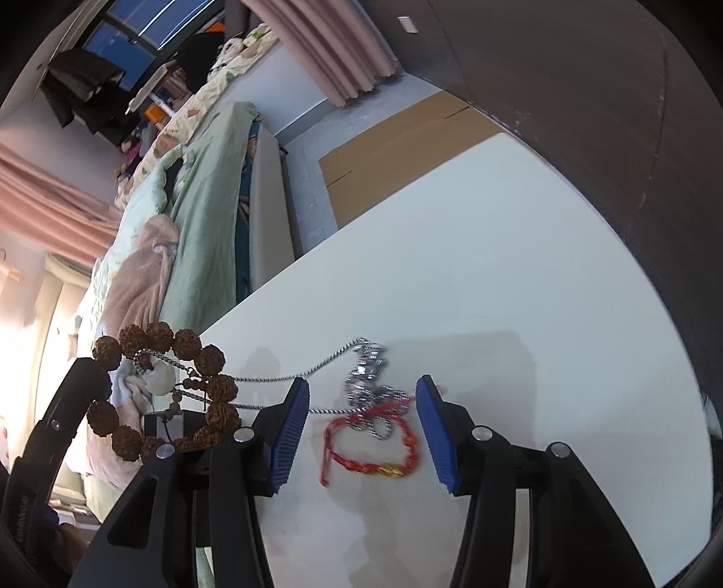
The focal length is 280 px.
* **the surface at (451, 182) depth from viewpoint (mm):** 190
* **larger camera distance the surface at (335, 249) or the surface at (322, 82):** surface at (322, 82)
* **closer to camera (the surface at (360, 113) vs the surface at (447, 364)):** surface at (447, 364)
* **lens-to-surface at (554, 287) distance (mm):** 130
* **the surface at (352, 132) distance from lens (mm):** 1112
